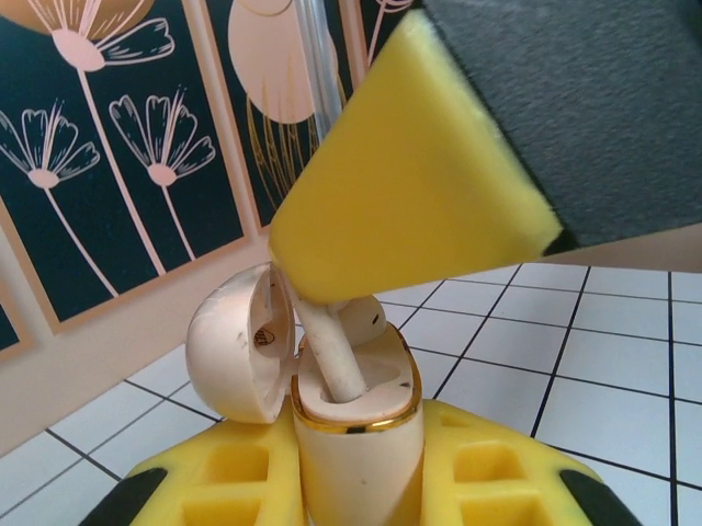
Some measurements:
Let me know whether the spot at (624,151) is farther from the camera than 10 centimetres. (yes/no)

No.

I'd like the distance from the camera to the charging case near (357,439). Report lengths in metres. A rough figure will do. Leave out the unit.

0.06

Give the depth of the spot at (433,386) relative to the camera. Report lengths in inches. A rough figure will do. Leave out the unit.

18

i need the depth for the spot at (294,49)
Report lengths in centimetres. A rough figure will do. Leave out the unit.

82

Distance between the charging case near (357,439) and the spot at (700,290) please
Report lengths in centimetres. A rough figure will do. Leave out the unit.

66

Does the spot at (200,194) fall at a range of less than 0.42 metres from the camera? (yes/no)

No.

